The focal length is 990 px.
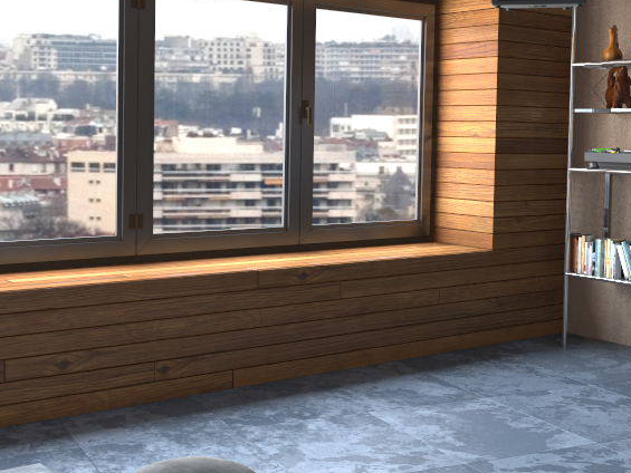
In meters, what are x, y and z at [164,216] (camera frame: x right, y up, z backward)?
(-0.72, 0.09, -4.75)

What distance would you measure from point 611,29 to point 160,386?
2.97m

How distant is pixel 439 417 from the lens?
162 inches

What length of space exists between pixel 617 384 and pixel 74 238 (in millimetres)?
2619

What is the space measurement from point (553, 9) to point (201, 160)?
2.28 metres

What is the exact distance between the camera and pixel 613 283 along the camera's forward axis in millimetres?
5669

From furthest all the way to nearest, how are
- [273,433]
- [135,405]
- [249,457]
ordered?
[135,405]
[273,433]
[249,457]

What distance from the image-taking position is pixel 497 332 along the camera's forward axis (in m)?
5.59

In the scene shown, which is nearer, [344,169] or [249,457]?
[249,457]

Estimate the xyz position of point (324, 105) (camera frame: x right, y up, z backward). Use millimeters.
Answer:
(48, 704, -5281)

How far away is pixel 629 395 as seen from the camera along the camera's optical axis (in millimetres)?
4542

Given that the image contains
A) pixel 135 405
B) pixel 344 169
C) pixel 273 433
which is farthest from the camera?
pixel 344 169

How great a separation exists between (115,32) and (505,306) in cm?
263

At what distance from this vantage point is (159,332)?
13.9ft

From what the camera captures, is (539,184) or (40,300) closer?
(40,300)

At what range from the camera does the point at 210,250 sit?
491cm

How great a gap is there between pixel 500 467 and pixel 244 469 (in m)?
1.64

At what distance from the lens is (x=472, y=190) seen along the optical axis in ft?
18.3

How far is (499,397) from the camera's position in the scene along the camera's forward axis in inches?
175

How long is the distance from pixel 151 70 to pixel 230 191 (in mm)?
742

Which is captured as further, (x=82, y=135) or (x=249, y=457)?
(x=82, y=135)

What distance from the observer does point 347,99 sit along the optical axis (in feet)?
17.6

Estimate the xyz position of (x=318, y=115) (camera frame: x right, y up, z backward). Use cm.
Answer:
(2, 65, -527)
